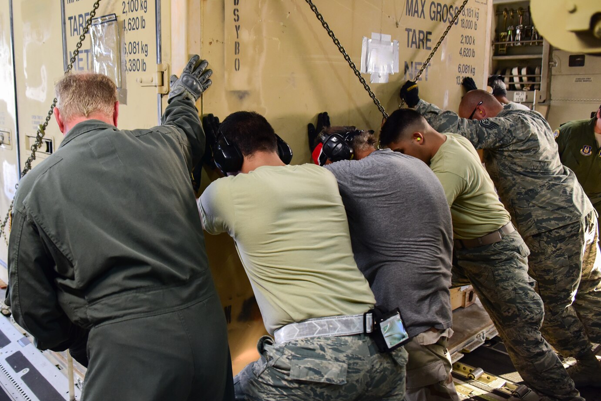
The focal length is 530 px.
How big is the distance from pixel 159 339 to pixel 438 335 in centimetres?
131

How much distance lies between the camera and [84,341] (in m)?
2.13

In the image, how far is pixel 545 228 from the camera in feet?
12.4

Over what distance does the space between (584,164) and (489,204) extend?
9.73 ft

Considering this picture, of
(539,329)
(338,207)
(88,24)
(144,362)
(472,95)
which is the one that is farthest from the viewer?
(472,95)

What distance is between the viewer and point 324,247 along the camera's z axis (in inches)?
82.3

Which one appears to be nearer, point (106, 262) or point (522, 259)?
point (106, 262)

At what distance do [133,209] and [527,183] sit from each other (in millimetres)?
2920

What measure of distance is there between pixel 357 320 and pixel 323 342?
0.16 metres

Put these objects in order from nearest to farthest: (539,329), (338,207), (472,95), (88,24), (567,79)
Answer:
(338,207) < (88,24) < (539,329) < (472,95) < (567,79)

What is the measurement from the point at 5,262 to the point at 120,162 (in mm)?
3432

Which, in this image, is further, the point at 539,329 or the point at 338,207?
the point at 539,329

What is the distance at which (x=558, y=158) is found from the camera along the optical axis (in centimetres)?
387

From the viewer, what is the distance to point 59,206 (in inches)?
71.7

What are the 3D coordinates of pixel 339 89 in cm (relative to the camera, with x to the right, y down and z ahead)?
(24, -70, 335)

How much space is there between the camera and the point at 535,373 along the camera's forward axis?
328 cm

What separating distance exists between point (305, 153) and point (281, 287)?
4.43 feet

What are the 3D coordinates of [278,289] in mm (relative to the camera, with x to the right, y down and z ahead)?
(-86, 349, 2063)

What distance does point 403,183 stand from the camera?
2317 mm

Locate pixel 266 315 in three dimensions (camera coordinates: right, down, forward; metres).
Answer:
(-0.14, 0.47, 2.11)

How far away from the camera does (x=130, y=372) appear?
1771 millimetres

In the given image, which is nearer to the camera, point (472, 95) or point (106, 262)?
point (106, 262)

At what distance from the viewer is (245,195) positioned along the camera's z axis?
2.07 meters
